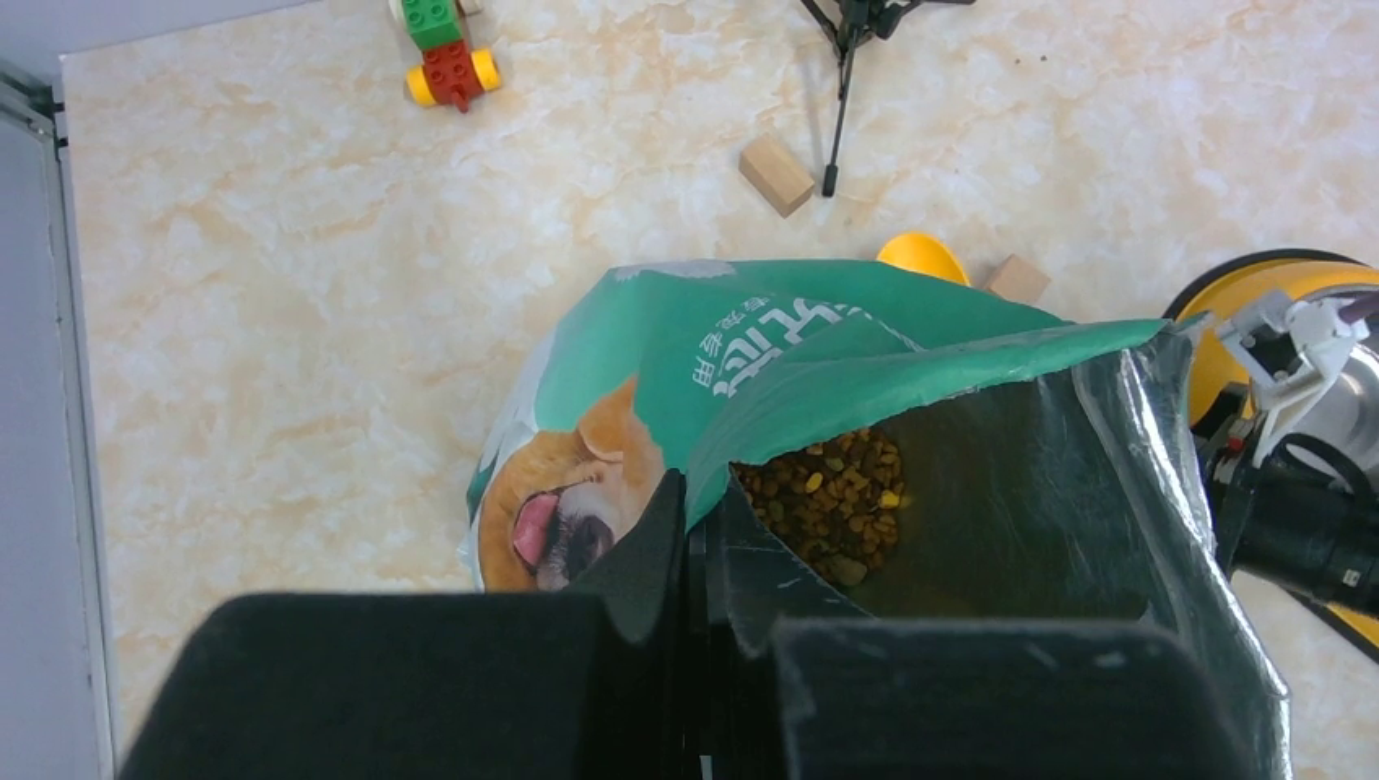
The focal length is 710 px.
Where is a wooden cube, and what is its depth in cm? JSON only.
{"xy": [768, 163], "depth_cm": 47.6}
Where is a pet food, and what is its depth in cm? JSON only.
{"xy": [844, 507], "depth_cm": 21.2}
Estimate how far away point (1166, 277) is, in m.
0.482
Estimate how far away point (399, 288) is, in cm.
49.6
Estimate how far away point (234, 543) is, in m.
0.473
